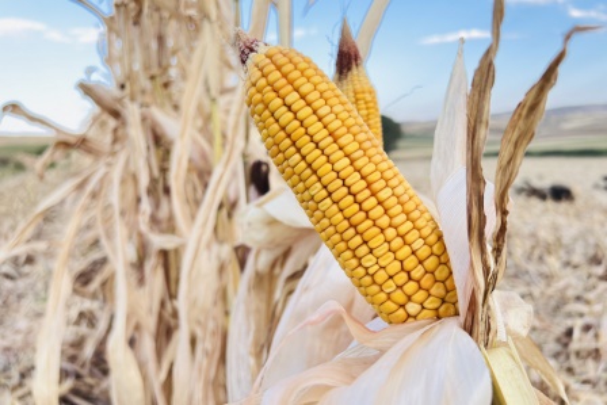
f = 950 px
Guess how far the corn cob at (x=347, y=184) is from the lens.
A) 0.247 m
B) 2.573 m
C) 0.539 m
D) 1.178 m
C)
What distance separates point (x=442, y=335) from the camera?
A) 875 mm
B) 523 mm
B)
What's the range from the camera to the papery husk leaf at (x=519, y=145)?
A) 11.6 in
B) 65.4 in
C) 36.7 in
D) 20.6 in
D)
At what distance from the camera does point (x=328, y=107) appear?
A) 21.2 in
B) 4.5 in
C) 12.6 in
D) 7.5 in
A)
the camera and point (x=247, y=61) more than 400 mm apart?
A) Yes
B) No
A)
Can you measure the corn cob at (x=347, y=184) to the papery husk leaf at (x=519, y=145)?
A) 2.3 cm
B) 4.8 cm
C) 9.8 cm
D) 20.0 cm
C)
